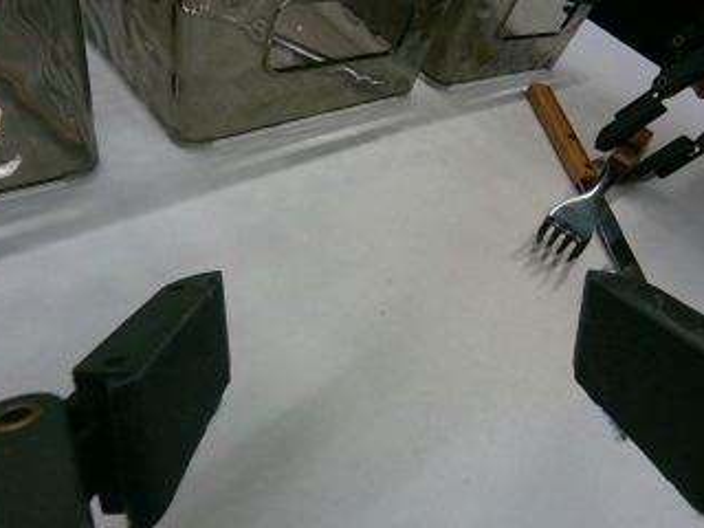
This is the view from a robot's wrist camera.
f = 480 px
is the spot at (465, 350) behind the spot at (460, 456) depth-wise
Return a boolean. true
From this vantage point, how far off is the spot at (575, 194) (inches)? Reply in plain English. About 10.6 inches.
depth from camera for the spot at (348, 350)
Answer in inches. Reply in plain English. About 6.4 inches from the camera.
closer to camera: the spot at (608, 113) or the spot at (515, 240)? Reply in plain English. The spot at (515, 240) is in front.
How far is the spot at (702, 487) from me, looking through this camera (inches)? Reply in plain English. It's about 2.7 inches away.
